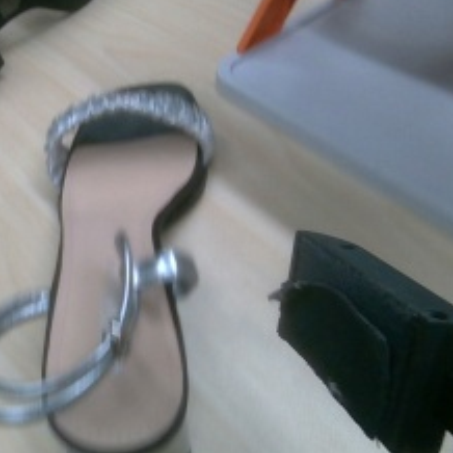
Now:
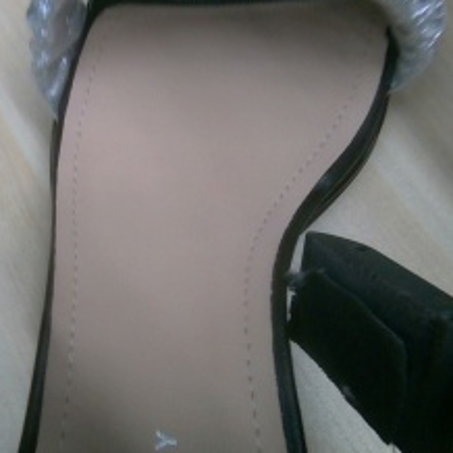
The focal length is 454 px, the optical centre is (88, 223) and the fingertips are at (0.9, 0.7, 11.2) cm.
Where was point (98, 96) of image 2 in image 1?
[78, 181]
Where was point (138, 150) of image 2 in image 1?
[98, 198]
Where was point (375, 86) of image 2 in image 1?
[194, 162]
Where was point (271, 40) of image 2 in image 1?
[152, 152]
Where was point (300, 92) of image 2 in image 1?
[167, 170]
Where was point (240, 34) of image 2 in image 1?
[139, 151]
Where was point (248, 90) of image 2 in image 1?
[145, 171]
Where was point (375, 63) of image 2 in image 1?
[192, 154]
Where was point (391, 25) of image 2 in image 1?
[196, 140]
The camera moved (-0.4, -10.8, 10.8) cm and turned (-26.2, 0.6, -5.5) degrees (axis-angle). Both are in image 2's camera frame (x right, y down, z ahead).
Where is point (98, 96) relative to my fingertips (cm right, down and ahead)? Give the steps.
Same point in image 1: (78, 181)
Lens distortion: small
Without the rotation = (78, 181) rotated by (26.2, -0.6, 5.5) degrees = (87, -56)
Disparity in y = -56 - 96 = -152 px
Pixels from centre = -56 - 223 = -279 px
Depth = (focal length × move down - pixels from centre × move ahead) / disparity = (454 × (-10.8) - (-279) × 10.8) / (-152) = (-4903.2 - (-3013.2)) / (-152) = -1890 / (-152) = 12.4 cm
Right of the camera = (x - centre x) × depth / focal length = (98 - 88) × 12.4 / 454 = 0.3 cm
Down from the camera = (y - centre y) × depth / focal length = (96 - 223) × 12.4 / 454 = -3.5 cm
Offset = (right, down, depth) - fingertips = (0.3, -3.5, 12.4) - (0.9, 0.7, 11.2) = (-0.6, -4.2, 1.2) cm
Would closing now pinch that exact spot? no
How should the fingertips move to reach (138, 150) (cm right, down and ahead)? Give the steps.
Same point in image 1: (98, 198)
Lens distortion: small
Without the rotation = (98, 198) rotated by (26.2, -0.6, 5.5) degrees = (108, -31)
Disparity in y = -31 - 150 = -181 px
Pixels from centre = -31 - 223 = -254 px
Depth = (focal length × move down - pixels from centre × move ahead) / disparity = (454 × (-10.8) - (-254) × 10.8) / (-181) = (-4903.2 - (-2743.2)) / (-181) = -2160 / (-181) = 11.9 cm
Right of the camera = (x - centre x) × depth / focal length = (138 - 88) × 11.9 / 454 = 1.3 cm
Down from the camera = (y - centre y) × depth / focal length = (150 - 223) × 11.9 / 454 = -1.9 cm
Offset = (right, down, depth) - fingertips = (1.3, -1.9, 11.9) - (0.9, 0.7, 11.2) = (0.4, -2.6, 0.7) cm
Would closing now pinch that exact spot? no
